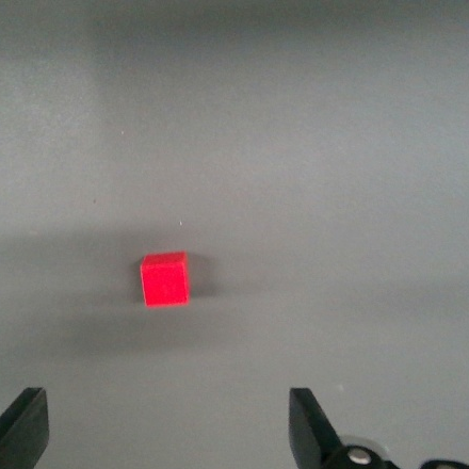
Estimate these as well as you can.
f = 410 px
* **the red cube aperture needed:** 37 mm.
